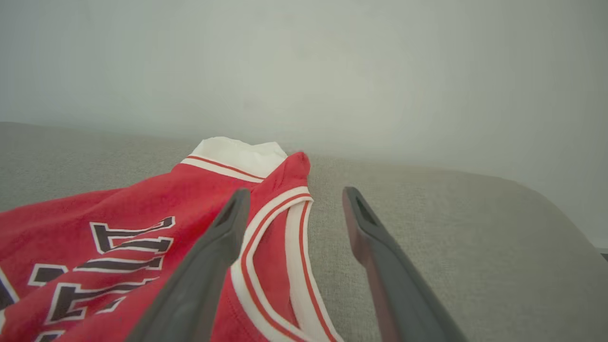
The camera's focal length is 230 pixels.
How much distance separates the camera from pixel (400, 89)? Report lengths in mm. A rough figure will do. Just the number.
381
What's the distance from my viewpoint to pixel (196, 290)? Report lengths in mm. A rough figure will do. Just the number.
62
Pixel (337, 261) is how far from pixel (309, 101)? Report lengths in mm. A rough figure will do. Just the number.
303
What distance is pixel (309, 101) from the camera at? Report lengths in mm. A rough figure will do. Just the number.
410
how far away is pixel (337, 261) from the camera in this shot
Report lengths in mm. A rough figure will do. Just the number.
201
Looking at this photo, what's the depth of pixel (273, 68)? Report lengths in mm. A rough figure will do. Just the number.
382
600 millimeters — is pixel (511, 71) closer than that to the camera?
yep
